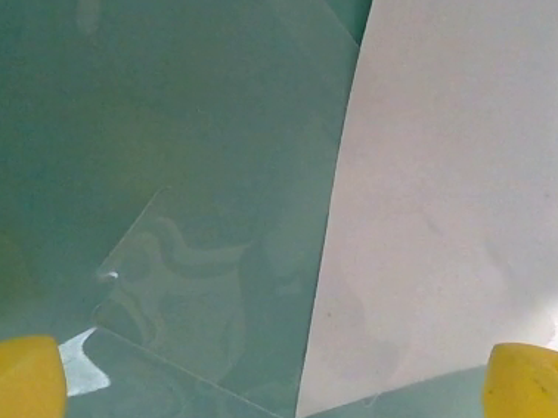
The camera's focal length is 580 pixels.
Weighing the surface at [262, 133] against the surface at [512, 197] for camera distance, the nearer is the surface at [262, 133].
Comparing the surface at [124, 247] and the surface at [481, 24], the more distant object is the surface at [481, 24].
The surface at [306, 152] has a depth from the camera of 0.129 m.
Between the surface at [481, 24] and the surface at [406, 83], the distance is 0.027 m.
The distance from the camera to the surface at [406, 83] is 0.138 m.
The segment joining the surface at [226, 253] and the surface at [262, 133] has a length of 0.027 m.
